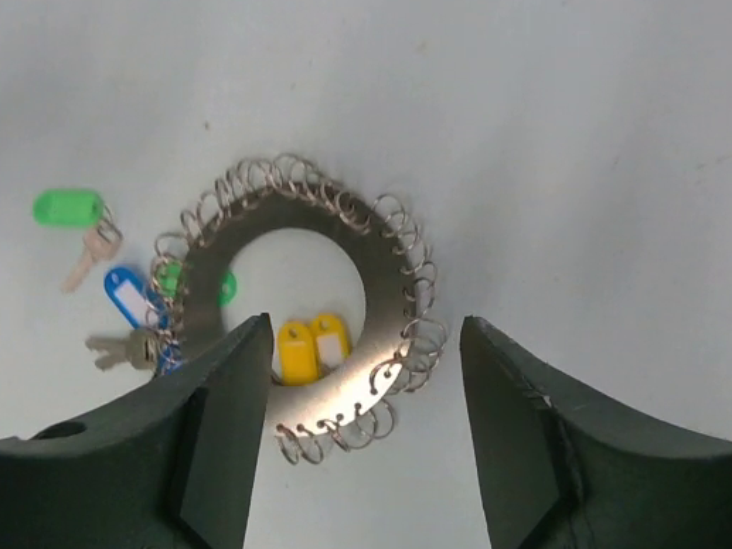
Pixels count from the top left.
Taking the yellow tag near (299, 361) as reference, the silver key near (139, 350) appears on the left side in the photo.
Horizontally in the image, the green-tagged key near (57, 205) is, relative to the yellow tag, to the left.
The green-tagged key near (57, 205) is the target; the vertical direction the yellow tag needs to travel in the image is up.
